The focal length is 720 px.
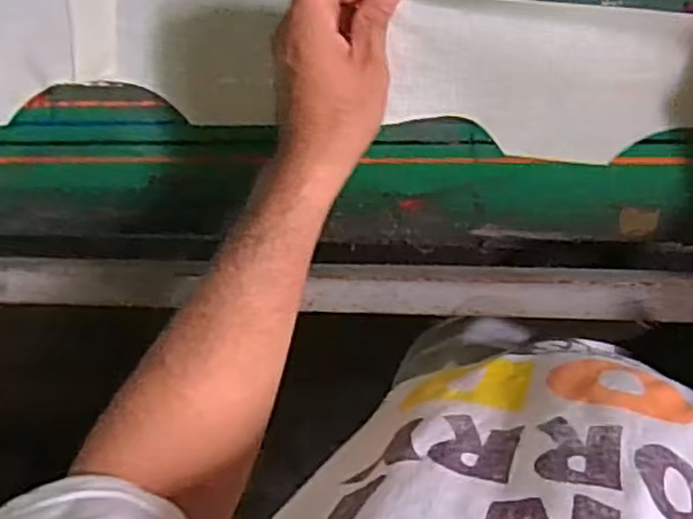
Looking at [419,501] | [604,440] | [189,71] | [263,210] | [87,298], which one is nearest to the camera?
[419,501]

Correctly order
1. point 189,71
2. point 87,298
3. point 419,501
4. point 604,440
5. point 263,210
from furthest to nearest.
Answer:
point 87,298 → point 189,71 → point 263,210 → point 604,440 → point 419,501

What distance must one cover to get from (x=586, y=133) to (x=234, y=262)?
261 mm

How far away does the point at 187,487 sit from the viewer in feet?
1.43

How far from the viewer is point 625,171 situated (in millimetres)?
502

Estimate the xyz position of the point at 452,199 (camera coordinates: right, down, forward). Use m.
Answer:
(0.086, -0.047, 0.551)

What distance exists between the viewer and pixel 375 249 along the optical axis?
0.58 m

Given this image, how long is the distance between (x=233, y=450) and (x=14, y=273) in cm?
36.0

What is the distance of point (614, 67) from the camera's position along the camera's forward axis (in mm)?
483

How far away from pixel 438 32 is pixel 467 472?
0.30 m

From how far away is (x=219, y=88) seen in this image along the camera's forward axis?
2.004 ft

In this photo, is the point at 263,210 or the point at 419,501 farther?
the point at 263,210

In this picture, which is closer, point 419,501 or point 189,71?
point 419,501

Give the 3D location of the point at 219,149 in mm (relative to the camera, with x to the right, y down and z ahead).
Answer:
(-95, -91, 618)

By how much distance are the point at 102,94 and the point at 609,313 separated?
449 mm

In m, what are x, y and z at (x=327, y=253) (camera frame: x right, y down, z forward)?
(-0.009, -0.006, 0.584)

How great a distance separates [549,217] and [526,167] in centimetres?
4.2

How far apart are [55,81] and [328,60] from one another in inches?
12.09

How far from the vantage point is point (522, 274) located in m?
0.55

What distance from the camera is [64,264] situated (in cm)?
73.6

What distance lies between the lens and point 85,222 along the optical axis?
70.1 centimetres

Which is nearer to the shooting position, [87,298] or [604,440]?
[604,440]

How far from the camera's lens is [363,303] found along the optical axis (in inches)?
23.52
